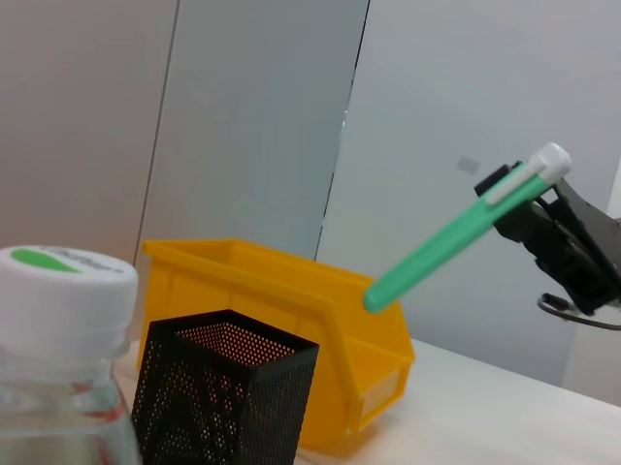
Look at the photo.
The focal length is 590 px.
Q1. What's the camera's distance to pixel 268,397, in cm? Format: JSON
A1. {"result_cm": 31.1}

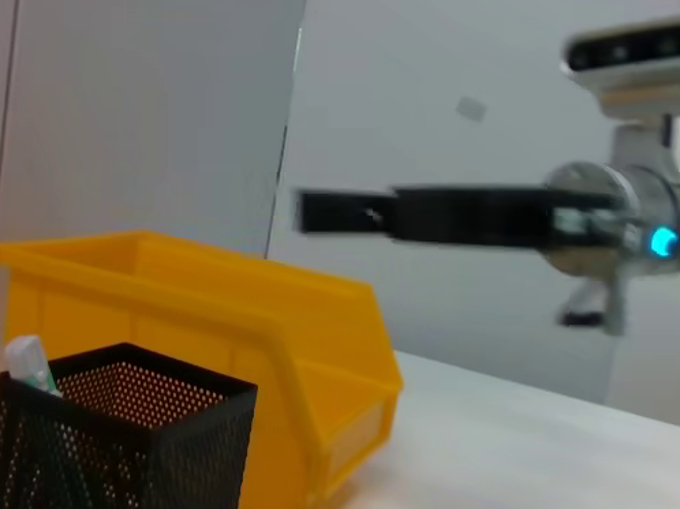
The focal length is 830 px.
Q2. What's the camera's distance to the pen holder located at 111,471, in cm? Format: JSON
A2. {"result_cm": 29.4}

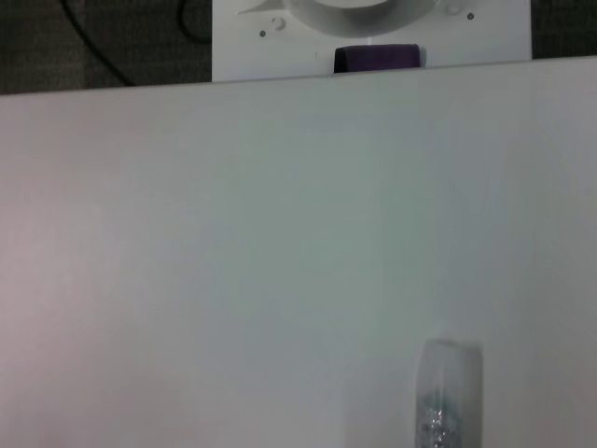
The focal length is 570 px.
Q3. What's the camera's distance to pixel 134,62, in cm? Format: JSON
A3. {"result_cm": 115.8}

